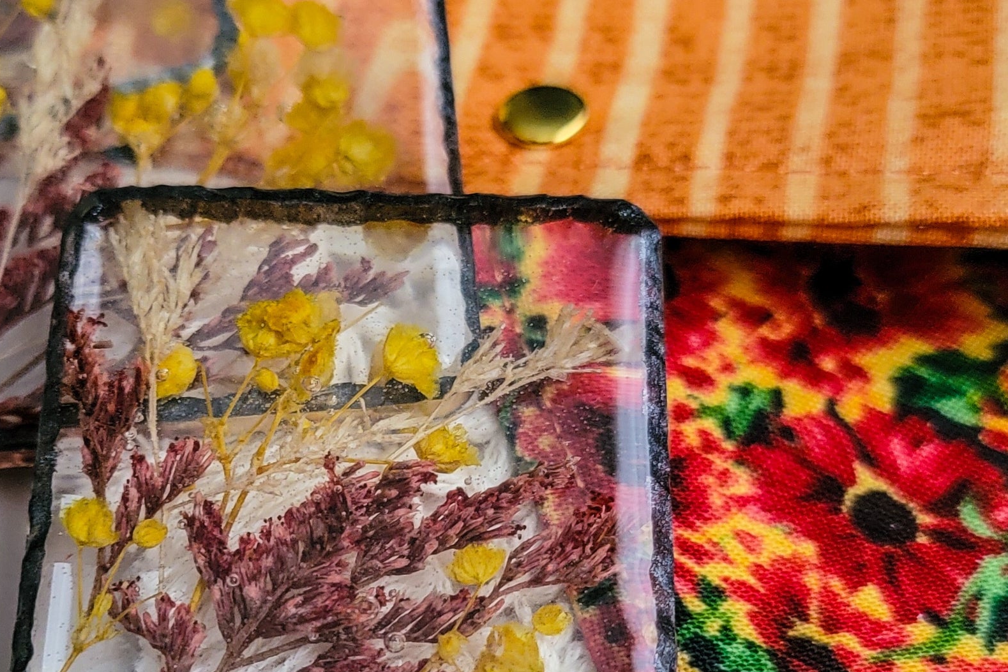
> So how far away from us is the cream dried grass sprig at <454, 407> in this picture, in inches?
7.1 in
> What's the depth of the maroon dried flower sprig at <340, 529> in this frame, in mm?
170 mm
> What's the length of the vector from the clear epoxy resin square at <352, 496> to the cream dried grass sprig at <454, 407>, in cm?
1.4 cm
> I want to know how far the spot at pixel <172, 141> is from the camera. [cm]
19.9 cm
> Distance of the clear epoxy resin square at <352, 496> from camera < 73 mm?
Nope
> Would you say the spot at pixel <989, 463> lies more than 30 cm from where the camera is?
Nope
